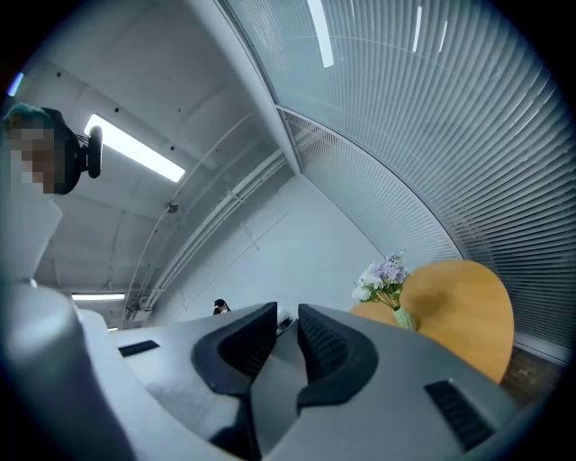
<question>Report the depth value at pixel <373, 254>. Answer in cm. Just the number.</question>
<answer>148.0</answer>
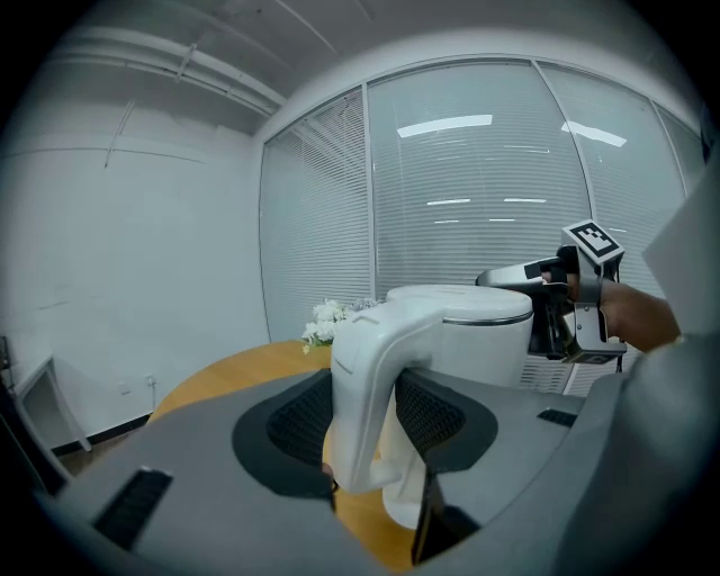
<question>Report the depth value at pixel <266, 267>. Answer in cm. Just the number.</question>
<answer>127.6</answer>
